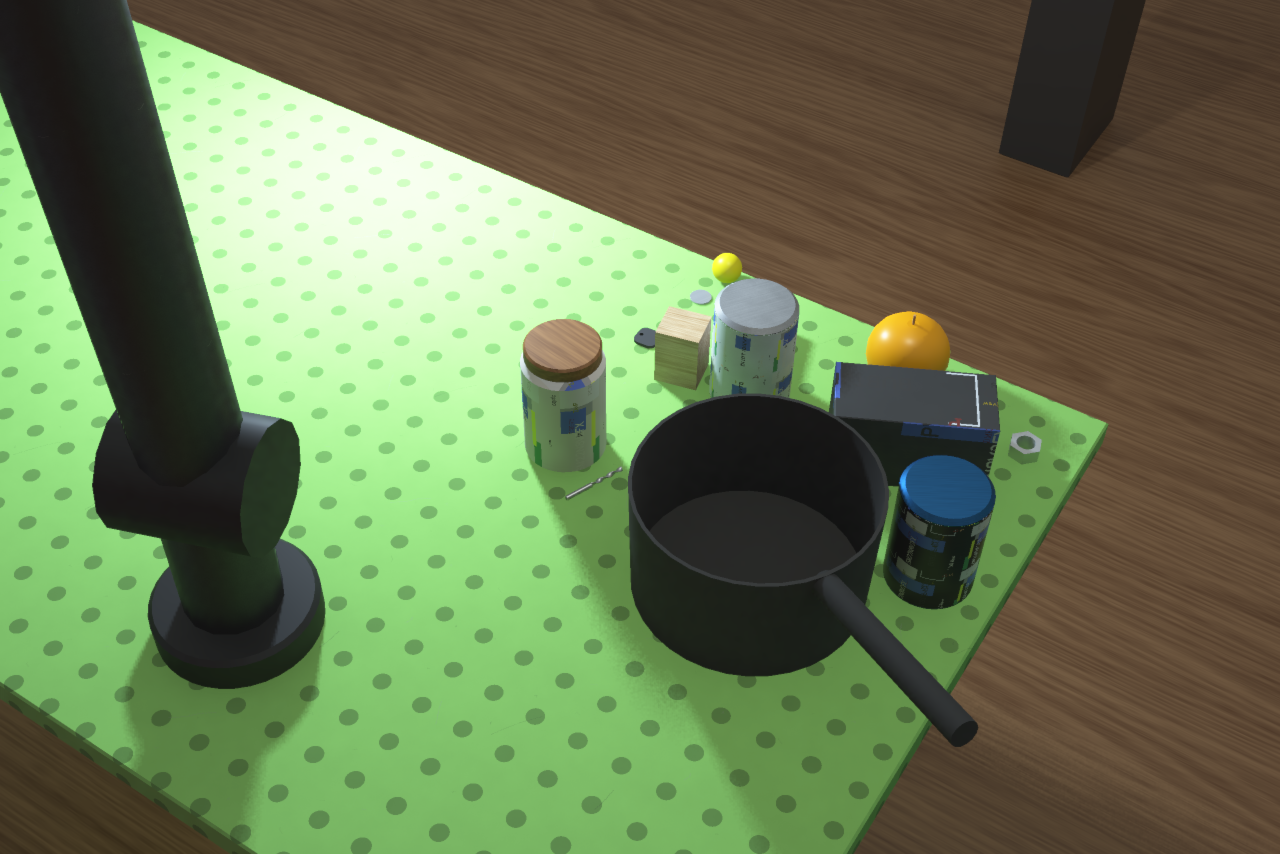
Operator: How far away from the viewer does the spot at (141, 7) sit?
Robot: 3.11 meters
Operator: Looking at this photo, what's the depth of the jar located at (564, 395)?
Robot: 1.26 meters
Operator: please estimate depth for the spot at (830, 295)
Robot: 2.51 meters
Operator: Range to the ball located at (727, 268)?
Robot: 1.50 meters
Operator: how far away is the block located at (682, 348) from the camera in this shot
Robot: 1.38 meters
